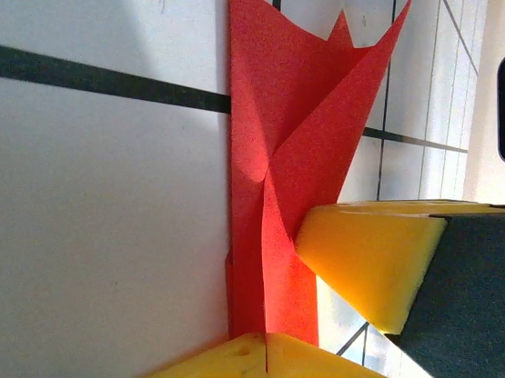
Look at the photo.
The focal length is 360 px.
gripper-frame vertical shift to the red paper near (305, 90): up: 6.0 centimetres
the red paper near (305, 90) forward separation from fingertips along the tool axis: 4.1 centimetres
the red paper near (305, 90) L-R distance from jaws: right: 1.3 centimetres
